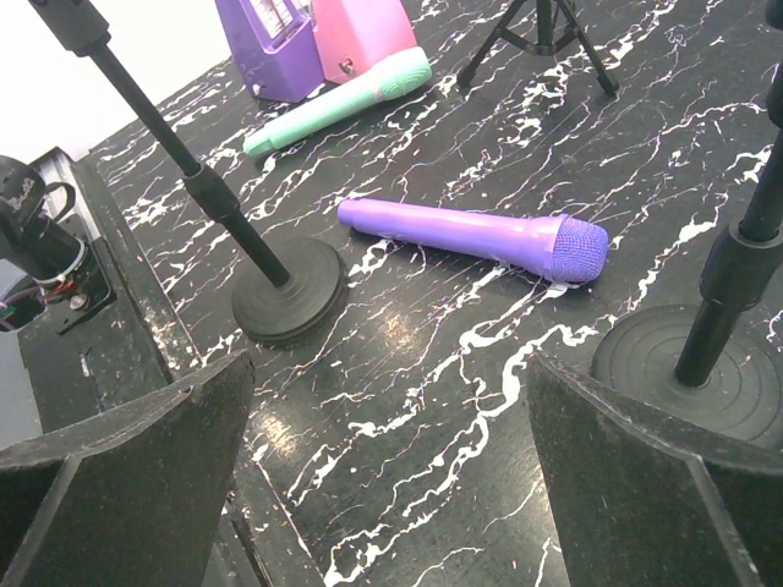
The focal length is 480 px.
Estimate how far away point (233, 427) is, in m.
0.131
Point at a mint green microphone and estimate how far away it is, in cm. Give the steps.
Pixel: (404, 72)
Edge pixels: (245, 151), (427, 60)
Size in pixels = √((427 − 245)² + (151 − 60)²) = 203 px
Actual size ≈ 23.5 cm
Distance from the camera = focal length × actual size / size in pixels = 480 × 23.5 / 203 = 55.6 cm
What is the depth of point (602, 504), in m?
0.094
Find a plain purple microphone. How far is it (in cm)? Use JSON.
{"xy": [560, 247], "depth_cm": 32.9}
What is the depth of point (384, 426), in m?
0.341
